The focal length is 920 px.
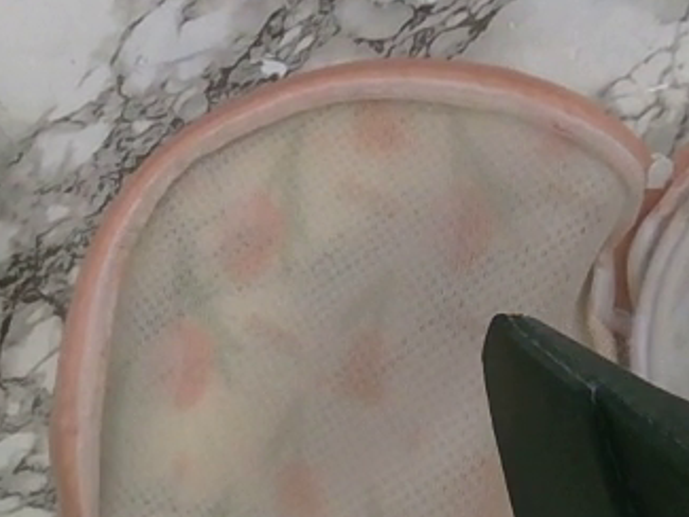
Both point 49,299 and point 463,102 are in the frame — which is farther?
point 49,299

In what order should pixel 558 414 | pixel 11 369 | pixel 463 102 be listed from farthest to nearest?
pixel 11 369 → pixel 463 102 → pixel 558 414

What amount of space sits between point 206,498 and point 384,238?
10.2 cm

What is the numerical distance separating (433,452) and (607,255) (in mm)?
81

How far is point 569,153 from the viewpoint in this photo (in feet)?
0.91

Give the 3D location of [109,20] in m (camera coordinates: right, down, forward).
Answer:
(-0.082, -0.083, 0.311)

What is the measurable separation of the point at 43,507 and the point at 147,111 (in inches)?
5.42

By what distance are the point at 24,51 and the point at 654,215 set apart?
8.45 inches

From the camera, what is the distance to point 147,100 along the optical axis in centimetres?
30.8

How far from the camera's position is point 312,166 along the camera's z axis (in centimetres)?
30.2

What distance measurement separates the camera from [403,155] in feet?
0.97

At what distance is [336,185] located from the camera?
301 mm

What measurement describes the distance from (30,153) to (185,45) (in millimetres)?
66

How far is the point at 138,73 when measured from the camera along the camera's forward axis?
1.013ft

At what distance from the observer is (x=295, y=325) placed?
299 mm

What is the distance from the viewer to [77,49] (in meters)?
0.31

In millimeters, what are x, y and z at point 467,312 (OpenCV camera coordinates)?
(37, 16, 293)

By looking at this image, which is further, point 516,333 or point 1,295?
point 1,295

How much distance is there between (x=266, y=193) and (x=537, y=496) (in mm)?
188

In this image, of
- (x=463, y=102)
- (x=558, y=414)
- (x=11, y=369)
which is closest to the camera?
(x=558, y=414)

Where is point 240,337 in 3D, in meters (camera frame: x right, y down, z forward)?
(-0.035, 0.026, 0.300)

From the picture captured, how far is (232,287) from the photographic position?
0.30 metres
